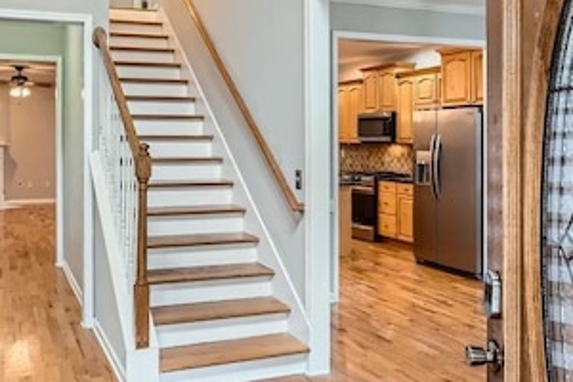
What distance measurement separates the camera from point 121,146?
339 centimetres

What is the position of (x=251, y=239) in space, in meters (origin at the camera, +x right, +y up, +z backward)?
(-0.27, -0.32, -3.86)

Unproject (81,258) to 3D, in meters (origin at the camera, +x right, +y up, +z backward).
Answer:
(-1.63, -0.54, -4.31)

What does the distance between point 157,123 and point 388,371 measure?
2.51 meters

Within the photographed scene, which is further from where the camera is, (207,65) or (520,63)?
(207,65)

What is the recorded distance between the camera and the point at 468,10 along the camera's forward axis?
16.5ft

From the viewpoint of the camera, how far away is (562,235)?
3.57 ft

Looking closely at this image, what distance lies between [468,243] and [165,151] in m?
3.23

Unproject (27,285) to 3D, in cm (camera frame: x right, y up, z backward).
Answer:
(-239, -88, -496)

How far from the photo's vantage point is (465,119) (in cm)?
605

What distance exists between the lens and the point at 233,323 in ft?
11.3

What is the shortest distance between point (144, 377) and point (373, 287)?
3.03 metres

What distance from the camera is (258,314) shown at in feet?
11.3

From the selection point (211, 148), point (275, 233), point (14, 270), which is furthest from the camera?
point (14, 270)

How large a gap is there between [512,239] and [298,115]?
2.31 metres

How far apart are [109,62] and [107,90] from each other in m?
0.25

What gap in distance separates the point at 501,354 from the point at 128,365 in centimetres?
216

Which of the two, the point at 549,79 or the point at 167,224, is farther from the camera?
the point at 167,224

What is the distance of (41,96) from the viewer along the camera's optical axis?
34.8 feet

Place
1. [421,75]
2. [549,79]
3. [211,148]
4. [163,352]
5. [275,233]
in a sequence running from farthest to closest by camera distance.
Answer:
[421,75]
[211,148]
[275,233]
[163,352]
[549,79]

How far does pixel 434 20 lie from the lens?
4954 millimetres

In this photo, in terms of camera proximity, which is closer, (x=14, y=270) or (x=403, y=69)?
(x=14, y=270)

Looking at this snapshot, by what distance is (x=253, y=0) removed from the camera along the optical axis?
13.0ft
